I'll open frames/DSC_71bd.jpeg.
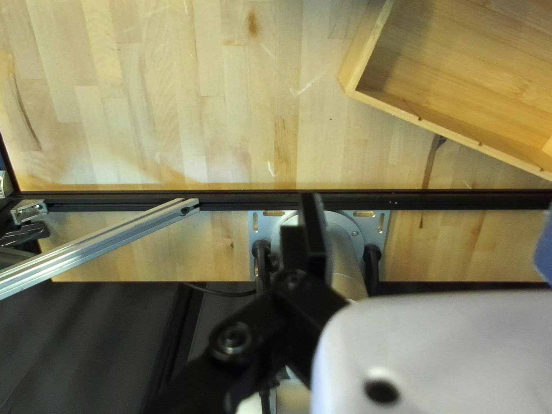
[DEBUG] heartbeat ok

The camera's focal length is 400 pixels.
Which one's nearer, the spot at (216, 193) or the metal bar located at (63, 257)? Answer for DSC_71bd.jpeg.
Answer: The metal bar located at (63, 257).
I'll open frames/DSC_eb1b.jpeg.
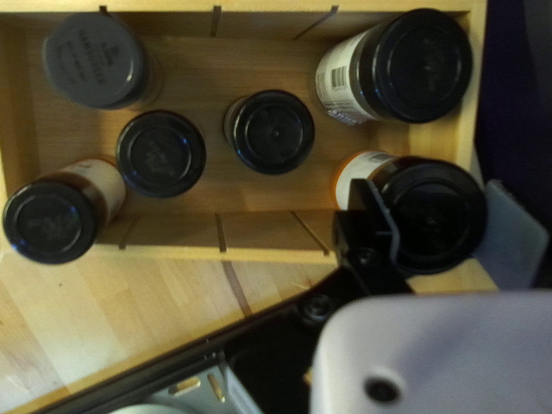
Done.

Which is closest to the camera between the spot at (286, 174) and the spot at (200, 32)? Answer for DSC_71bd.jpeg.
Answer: The spot at (200, 32).
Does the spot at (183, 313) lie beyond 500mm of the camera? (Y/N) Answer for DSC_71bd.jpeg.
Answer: Y.
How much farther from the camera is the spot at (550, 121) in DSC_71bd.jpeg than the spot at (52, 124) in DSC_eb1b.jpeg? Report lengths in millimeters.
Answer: 180mm.
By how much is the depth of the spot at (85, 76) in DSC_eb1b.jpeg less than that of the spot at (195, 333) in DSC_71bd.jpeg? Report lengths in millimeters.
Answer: 811mm.
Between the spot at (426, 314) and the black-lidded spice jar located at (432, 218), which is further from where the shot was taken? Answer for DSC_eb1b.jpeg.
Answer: The black-lidded spice jar located at (432, 218).
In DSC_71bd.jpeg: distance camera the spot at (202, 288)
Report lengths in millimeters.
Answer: 611mm.
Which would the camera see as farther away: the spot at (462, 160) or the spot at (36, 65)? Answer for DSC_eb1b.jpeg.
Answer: The spot at (36, 65).
